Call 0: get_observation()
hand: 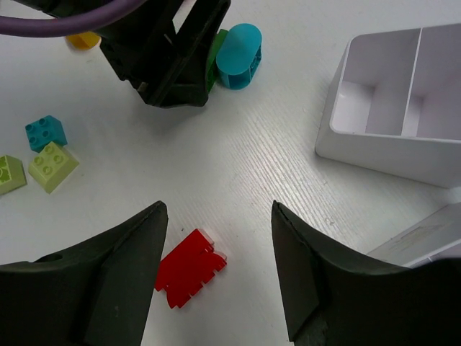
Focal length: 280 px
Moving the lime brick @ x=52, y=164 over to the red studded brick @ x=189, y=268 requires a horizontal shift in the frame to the right.
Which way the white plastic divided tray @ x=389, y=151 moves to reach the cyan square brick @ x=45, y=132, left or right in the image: left.
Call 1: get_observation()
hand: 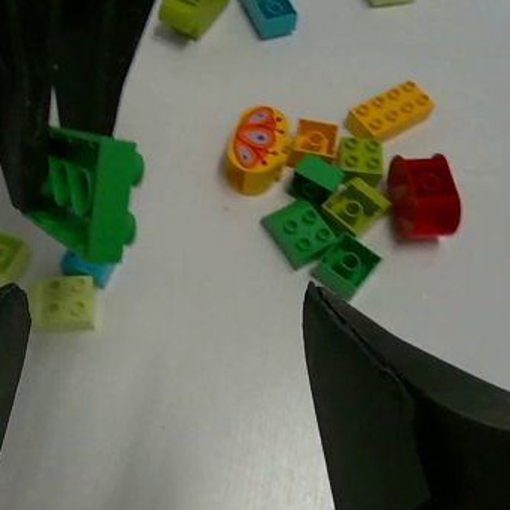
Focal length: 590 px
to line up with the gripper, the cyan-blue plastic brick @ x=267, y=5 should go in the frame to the left.
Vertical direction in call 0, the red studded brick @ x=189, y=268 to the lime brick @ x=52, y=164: up.
